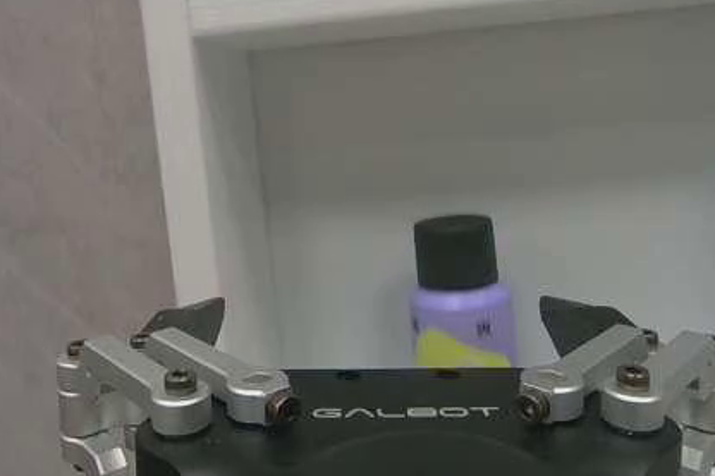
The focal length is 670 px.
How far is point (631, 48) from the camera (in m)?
0.314
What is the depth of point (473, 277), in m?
0.274
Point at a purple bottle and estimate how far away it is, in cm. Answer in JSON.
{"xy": [461, 310], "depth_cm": 27.2}
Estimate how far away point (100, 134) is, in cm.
32.5
